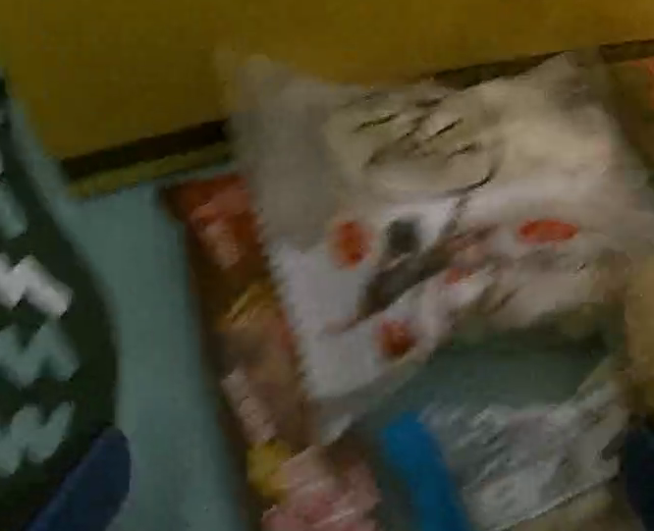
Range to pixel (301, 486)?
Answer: Pixel (301, 486) sits about 11.6 cm away.
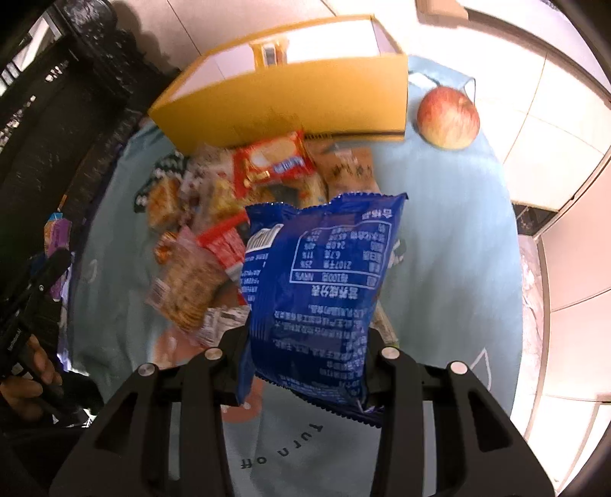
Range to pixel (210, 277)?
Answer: Pixel (210, 277) sits about 21.6 cm away.
